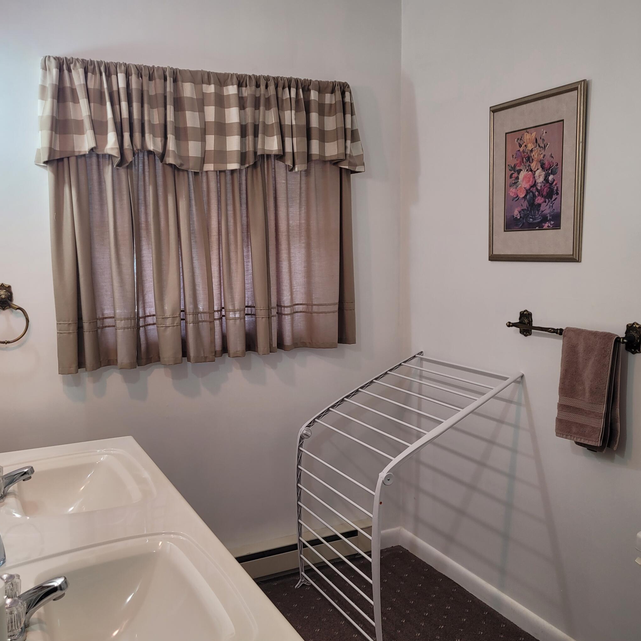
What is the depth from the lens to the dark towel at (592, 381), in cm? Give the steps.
Edge pixels: (596, 331), (585, 447)
Real span across the line of sight ≈ 35.3 cm
Span in the image = √((596 - 585)² + (447 - 331)²) = 117 px
Focal length ≈ 710 px
Distance = focal length · real span / span in the image = 710 · 35.3 / 117 = 214.2 cm
